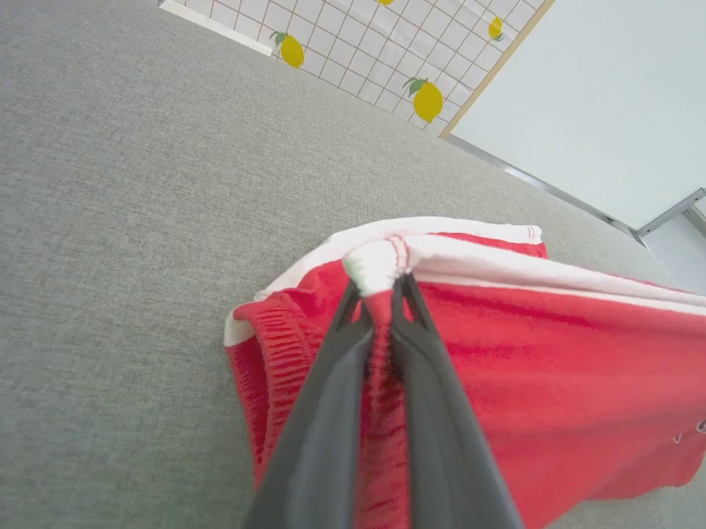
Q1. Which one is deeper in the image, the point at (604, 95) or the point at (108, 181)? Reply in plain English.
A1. Between the point at (108, 181) and the point at (604, 95), the greater distance from the camera belongs to the point at (604, 95).

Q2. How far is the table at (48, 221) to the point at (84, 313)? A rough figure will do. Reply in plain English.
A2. Measured in 3D, the distance from the table at (48, 221) to the point at (84, 313) is 47 mm.

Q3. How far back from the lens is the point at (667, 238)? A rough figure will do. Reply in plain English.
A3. The camera is separated from the point at (667, 238) by 2284 mm.

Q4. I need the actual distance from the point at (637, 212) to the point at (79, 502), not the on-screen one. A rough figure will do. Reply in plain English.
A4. The point at (637, 212) and the point at (79, 502) sit about 1820 mm from each other.

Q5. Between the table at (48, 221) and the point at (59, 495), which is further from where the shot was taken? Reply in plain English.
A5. Between the point at (59, 495) and the table at (48, 221), the more distant from the lens is the table at (48, 221).

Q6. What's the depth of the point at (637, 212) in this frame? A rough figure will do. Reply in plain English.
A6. Seen from the camera, the point at (637, 212) lies at a depth of 1406 mm.

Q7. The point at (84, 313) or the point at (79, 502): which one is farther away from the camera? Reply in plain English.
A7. Between the point at (84, 313) and the point at (79, 502), the one lying at greater depth is the point at (84, 313).

